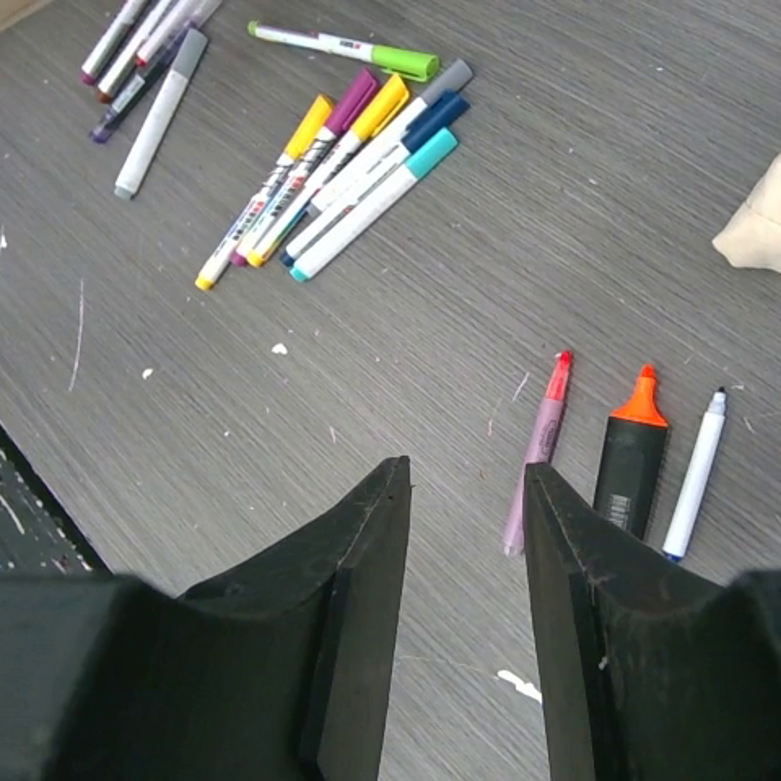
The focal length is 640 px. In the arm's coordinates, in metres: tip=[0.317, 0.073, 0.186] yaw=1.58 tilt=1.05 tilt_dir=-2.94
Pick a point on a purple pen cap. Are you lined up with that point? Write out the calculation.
Purple pen cap: at (362, 90)
Going straight down, the gripper lands at: (583, 481)
Gap right in the image ≈ -0.121 m
Gap up in the image ≈ 0.226 m
Image right, in the arm's axes = (cos(yaw), sin(yaw)) = (cos(1.58), sin(1.58)) = (-0.009, 1.000)
Image up, in the arm's axes = (-sin(yaw), cos(yaw)) = (-1.000, -0.009)
Move = gap right · image right + gap up · image up = -0.121 · (-0.009, 1.000) + 0.226 · (-1.000, -0.009) = (-0.225, -0.123) m
Target = tip + move = (0.317, 0.073) + (-0.225, -0.123) = (0.092, -0.050) m
Length of the move = √((-0.225)² + (-0.123)²) = 0.256 m
Lined up (within 0.02 m)? 0.256 ≥ 0.02, so no
